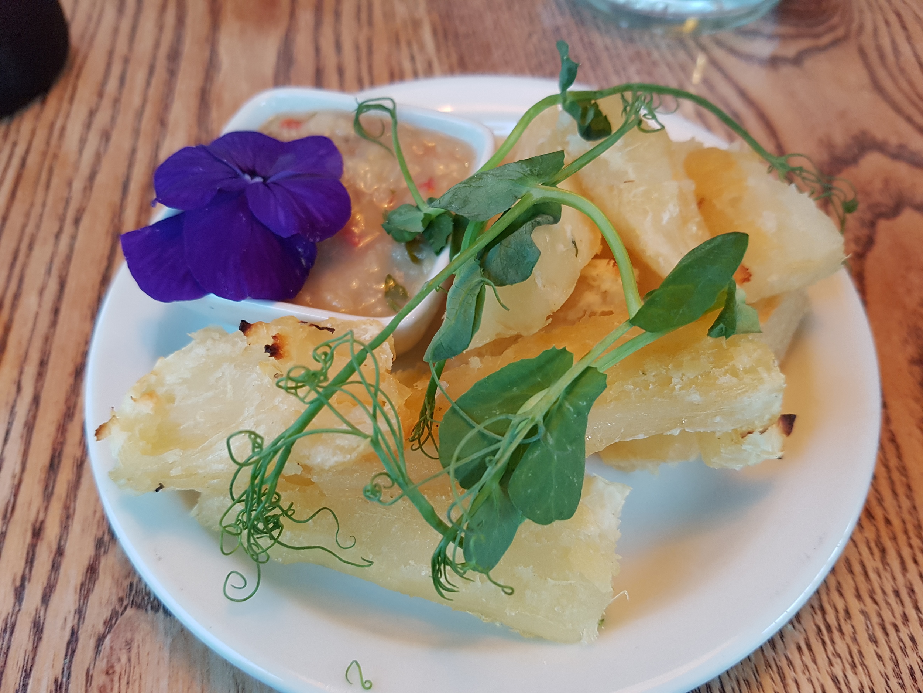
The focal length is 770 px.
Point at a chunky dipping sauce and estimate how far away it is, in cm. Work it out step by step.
Position in the image: (371, 200)
Endpoints: (356, 314), (388, 120)
Span in the image = sqrt((388 - 356)**2 + (314 - 120)**2) = 197 px
Physical span ~ 5.5 cm
Depth = focal length * physical span / span in the image = 770 * 5.5 / 197 = 21.5 cm
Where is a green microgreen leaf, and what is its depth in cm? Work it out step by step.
Position in the image: (556, 455)
Endpoints: (532, 520), (592, 367)
Span in the image = sqrt((592 - 532)**2 + (520 - 367)**2) = 164 px
Physical span ~ 3.2 cm
Depth = focal length * physical span / span in the image = 770 * 3.2 / 164 = 15.0 cm
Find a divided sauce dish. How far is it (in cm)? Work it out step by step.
Position in the image: (340, 104)
Endpoints: (268, 320), (403, 106)
Span in the image = sqrt((403 - 268)**2 + (320 - 106)**2) = 253 px
Physical span ~ 7.4 cm
Depth = focal length * physical span / span in the image = 770 * 7.4 / 253 = 22.5 cm
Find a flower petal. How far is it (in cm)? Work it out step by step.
Position in the image: (242, 252)
Endpoints: (185, 220), (301, 286)
Span in the image = sqrt((301 - 185)**2 + (286 - 220)**2) = 133 px
Physical span ~ 3.4 cm
Depth = focal length * physical span / span in the image = 770 * 3.4 / 133 = 19.7 cm
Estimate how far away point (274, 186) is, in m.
0.202
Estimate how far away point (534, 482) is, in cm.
14.9
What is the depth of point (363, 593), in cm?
18.0
